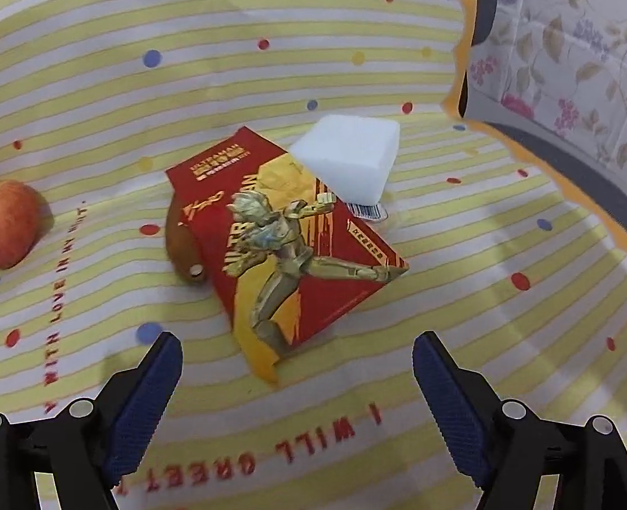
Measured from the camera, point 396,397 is 14.1 cm away.
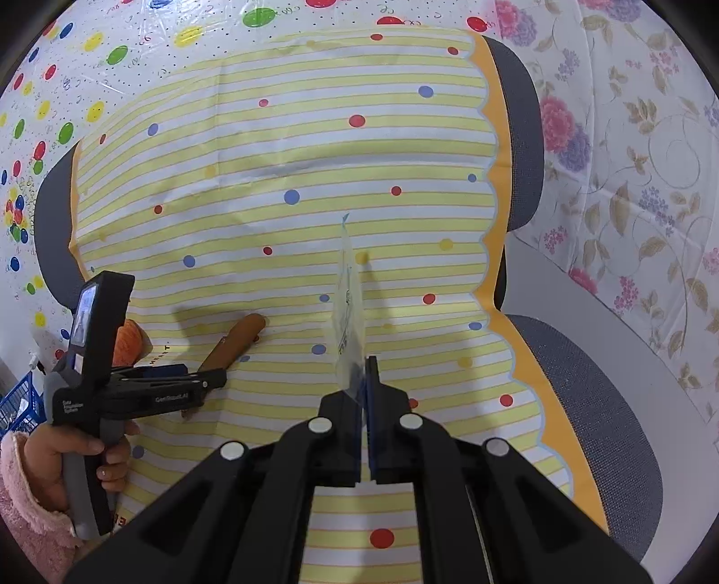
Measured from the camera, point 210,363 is 25.8 cm away.
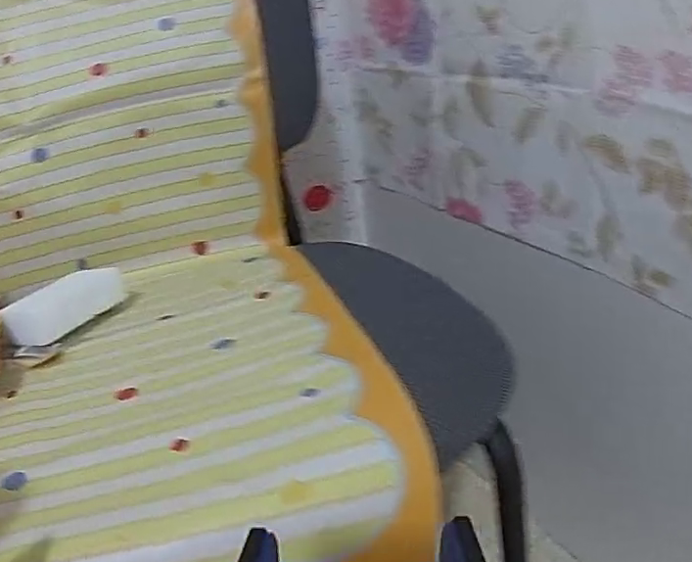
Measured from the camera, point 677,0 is 40.7 cm away.
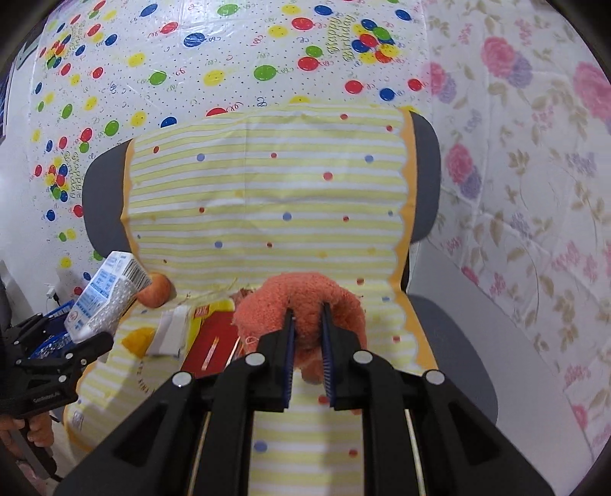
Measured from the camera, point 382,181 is 37.0 cm away.
